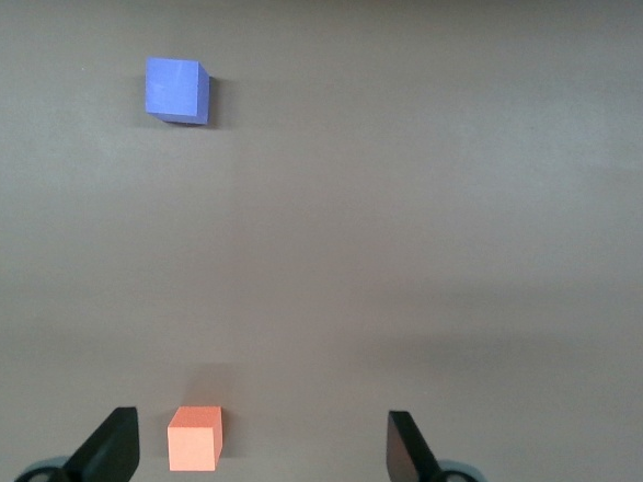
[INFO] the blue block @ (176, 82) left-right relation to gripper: left
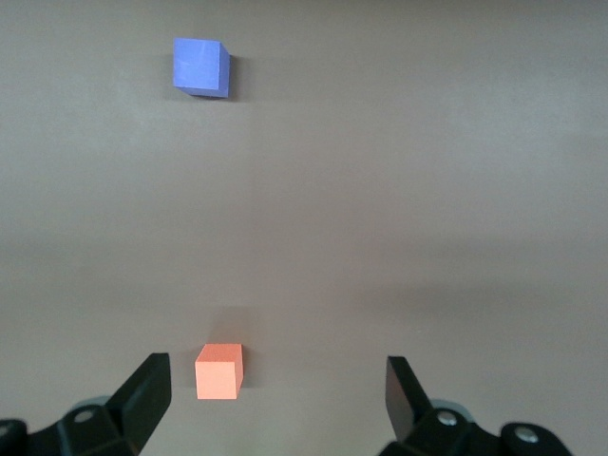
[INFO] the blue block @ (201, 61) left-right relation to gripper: left
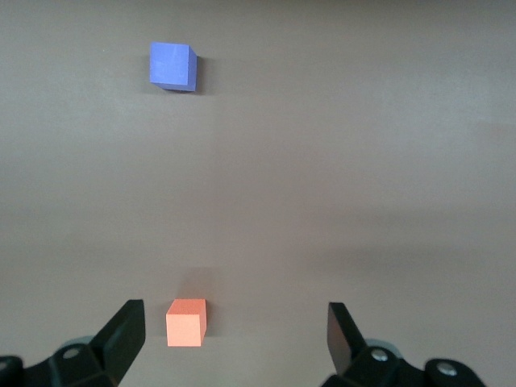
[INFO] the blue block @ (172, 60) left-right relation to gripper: left
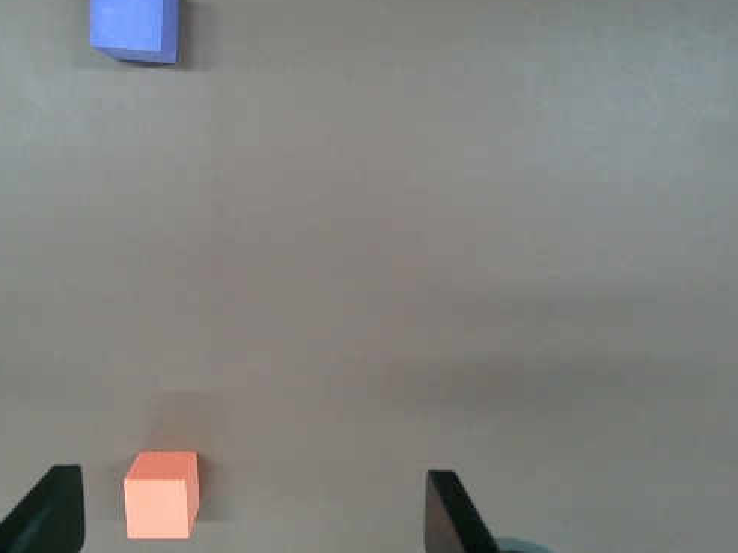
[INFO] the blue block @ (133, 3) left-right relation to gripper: left
